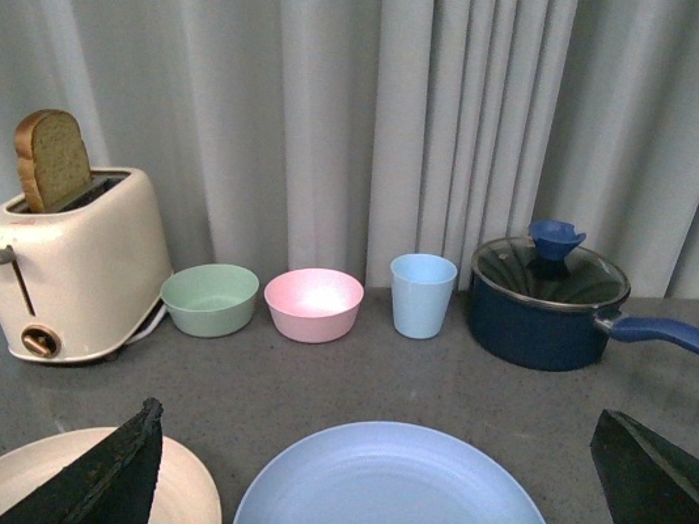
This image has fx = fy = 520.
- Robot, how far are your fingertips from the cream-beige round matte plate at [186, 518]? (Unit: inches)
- 13 inches
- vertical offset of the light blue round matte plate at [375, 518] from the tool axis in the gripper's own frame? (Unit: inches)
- Down 11 inches
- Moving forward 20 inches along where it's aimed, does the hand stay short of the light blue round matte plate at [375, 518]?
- No
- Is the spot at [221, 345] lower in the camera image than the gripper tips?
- No
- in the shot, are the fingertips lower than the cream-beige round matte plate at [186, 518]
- No
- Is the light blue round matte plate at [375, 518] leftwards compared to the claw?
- No
